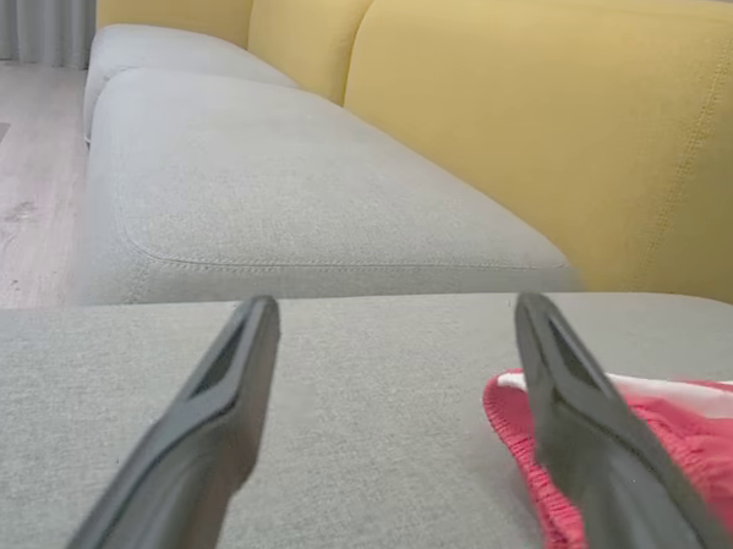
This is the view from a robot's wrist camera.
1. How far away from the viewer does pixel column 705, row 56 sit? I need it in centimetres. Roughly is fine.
Approx. 67 centimetres
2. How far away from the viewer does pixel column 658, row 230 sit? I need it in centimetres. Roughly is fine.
Approx. 73 centimetres
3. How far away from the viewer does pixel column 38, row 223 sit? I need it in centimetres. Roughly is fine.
Approx. 137 centimetres
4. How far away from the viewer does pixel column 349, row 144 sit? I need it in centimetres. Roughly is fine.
Approx. 98 centimetres
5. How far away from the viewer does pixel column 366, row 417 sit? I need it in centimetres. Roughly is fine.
Approx. 30 centimetres
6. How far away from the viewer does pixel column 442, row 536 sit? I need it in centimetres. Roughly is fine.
Approx. 23 centimetres
